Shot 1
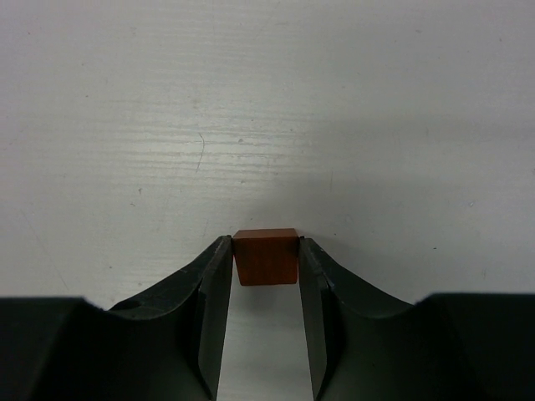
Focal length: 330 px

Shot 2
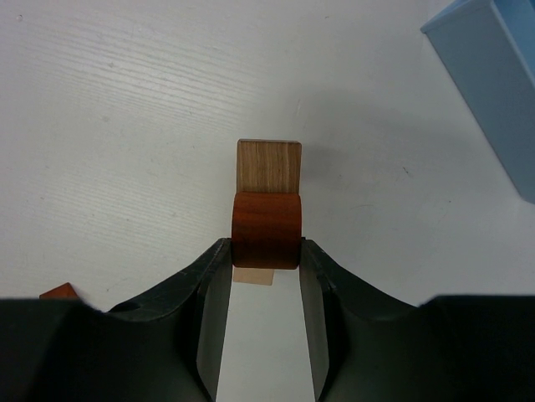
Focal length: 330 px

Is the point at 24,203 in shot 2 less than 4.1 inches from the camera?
No.
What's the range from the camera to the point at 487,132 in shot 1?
6.4 inches.
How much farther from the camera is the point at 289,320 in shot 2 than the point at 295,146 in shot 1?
4.9 inches.
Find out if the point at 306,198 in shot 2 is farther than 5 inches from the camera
Yes.
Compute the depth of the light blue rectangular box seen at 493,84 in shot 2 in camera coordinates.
8.3 inches.
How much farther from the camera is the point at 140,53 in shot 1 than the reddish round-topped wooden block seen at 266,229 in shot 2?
1.0 inches.
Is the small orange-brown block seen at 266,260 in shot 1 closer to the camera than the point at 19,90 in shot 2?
Yes.
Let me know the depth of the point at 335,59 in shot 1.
6.5 inches.
